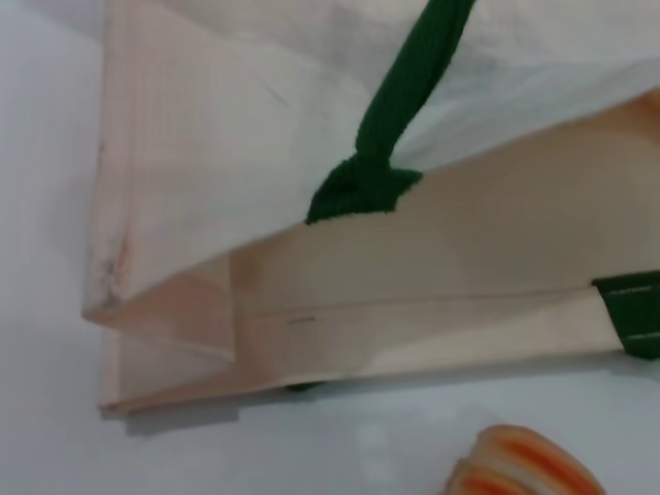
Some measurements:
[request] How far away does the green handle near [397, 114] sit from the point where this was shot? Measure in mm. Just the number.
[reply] 167
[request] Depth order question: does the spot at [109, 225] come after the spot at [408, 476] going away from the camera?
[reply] No.
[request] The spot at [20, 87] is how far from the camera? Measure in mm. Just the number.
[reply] 300
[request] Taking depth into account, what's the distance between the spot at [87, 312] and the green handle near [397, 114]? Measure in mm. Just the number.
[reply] 96
